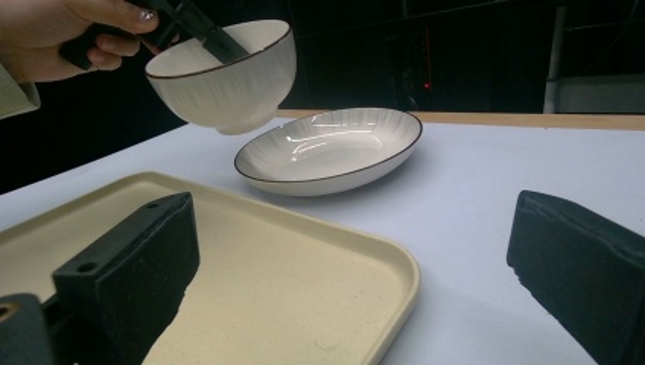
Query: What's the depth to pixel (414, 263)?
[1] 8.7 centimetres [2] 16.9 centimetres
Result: [2] 16.9 centimetres
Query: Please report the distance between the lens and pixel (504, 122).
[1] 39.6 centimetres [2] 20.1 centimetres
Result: [1] 39.6 centimetres
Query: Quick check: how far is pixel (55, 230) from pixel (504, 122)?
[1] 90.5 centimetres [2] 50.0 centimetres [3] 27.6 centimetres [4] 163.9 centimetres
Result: [2] 50.0 centimetres
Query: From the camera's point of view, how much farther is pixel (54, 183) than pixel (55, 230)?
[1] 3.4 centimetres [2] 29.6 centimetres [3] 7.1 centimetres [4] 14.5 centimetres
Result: [4] 14.5 centimetres
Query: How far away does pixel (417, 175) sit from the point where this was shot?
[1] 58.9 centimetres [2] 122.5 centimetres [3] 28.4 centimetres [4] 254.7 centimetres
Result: [3] 28.4 centimetres
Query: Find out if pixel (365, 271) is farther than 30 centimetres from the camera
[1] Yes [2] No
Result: [2] No
